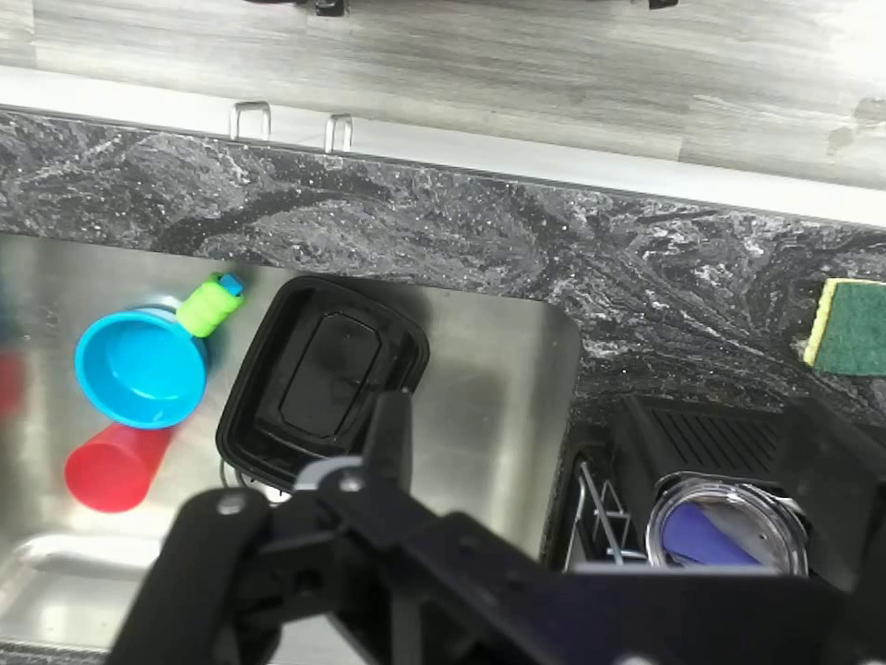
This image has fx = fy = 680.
**Could you tell me the width of the red cup near x=111, y=467, in cm? Round it. Say it as you would aloud.**
seven centimetres

**Is the sponge near x=874, y=317 or the red cup near x=111, y=467 the nearer one?**
the sponge

**The blue cup near x=139, y=358 is how far from the camera, in cm? Round it. Say it as you would aloud.**
sixty-six centimetres

